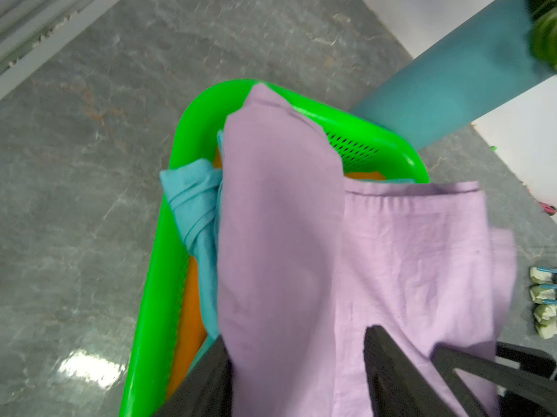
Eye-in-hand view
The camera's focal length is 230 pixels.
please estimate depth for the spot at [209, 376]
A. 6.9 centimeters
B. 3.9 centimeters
A.
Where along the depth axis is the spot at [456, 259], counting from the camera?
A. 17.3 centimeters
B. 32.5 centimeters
A.
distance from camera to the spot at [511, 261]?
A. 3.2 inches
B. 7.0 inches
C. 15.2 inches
B.
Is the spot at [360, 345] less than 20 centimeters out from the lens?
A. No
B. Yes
B.
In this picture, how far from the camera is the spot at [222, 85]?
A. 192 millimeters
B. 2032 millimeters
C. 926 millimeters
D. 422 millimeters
A.
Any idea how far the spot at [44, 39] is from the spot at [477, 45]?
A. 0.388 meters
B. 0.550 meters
A.
